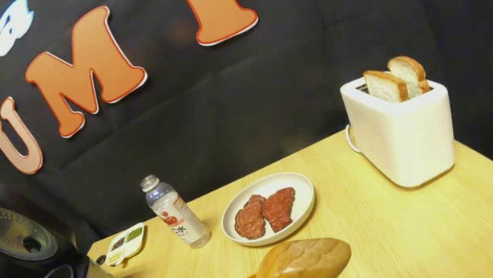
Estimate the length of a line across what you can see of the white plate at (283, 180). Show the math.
True span ≈ 19.8 cm
Edges: (224, 232), (313, 188)
Span in pixels = √((313 - 224)² + (232 - 188)²) = 99 px
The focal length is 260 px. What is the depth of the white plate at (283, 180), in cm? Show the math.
Depth = focal length · true span / span in pixels = 260 · 19.8 / 99 = 52.0 cm
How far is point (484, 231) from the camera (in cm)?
23.4
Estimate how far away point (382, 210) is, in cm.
36.8
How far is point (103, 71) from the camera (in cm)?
52.5
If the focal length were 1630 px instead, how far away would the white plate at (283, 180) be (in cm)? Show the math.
Depth = focal length · true span / span in pixels = 1630 · 19.8 / 99 = 326.0 cm
